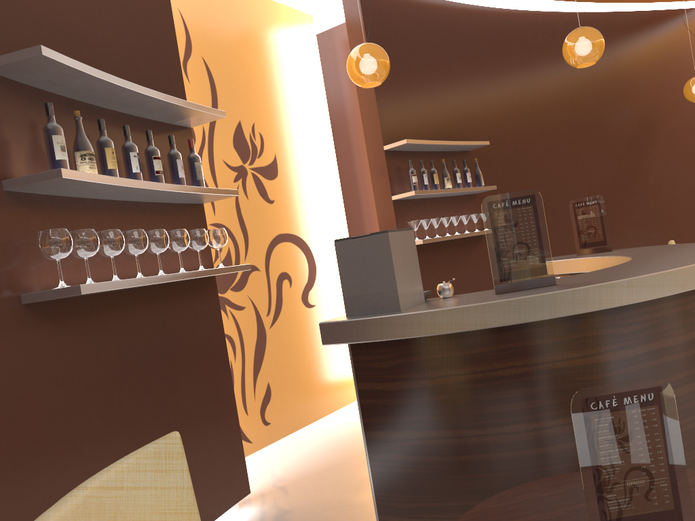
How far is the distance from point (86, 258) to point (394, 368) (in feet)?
4.31

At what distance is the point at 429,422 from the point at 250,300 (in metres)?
2.63

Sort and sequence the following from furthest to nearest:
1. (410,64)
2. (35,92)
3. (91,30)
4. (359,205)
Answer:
(359,205), (410,64), (91,30), (35,92)

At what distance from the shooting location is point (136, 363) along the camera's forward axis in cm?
280

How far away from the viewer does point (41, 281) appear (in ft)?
7.59

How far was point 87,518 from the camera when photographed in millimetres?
1143

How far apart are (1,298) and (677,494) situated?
2.10 metres

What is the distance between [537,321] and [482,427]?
468 mm

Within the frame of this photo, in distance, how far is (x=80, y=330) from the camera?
248cm

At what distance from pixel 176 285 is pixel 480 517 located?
2.16 m

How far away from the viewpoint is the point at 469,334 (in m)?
2.35

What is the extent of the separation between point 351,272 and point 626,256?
1907 mm

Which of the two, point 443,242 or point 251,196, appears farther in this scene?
point 443,242

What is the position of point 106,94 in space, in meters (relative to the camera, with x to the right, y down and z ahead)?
(-1.07, -0.74, 2.68)

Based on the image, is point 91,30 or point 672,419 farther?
point 91,30

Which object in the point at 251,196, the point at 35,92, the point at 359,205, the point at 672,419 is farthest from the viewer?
the point at 359,205

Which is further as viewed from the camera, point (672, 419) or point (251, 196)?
point (251, 196)

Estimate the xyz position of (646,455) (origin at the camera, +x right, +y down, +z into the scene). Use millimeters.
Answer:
(599, 391, 1205)

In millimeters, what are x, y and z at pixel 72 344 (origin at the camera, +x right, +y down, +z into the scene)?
(-1108, 340, 2423)

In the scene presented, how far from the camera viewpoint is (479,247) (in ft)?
20.0

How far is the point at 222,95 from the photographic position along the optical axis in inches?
190

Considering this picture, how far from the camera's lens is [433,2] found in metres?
6.03

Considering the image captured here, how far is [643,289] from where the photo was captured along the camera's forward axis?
2.34 meters
